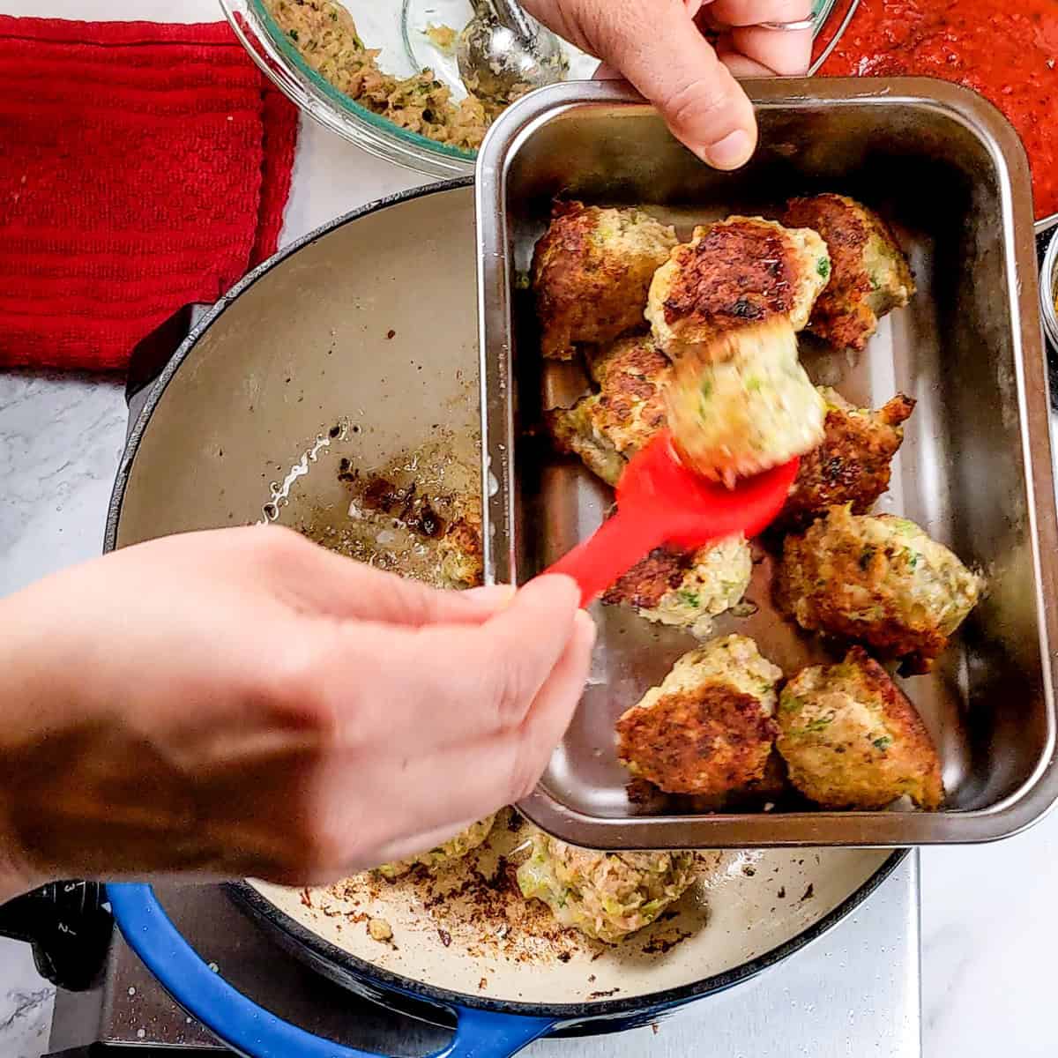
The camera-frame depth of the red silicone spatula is 44.1 centimeters.
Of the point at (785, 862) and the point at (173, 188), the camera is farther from the point at (173, 188).
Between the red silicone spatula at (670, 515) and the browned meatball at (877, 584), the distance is 6.6 centimeters.
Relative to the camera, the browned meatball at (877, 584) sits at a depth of 46.2 centimeters.
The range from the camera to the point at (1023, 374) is 44.5 centimeters.
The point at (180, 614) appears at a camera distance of 31.0 centimeters.
